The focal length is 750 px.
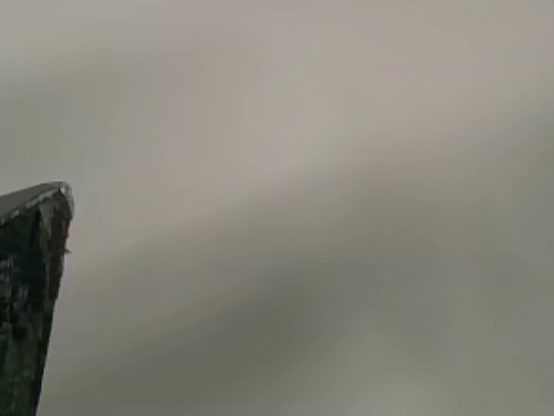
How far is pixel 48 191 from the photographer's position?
9.6 centimetres

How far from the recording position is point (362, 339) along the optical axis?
16.1cm

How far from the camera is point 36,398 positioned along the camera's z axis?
8.8 cm

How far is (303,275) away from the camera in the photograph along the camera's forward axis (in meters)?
0.169

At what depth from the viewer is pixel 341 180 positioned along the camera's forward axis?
0.615 feet

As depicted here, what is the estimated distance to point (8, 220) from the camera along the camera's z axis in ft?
0.256

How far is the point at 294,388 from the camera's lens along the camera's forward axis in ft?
0.493
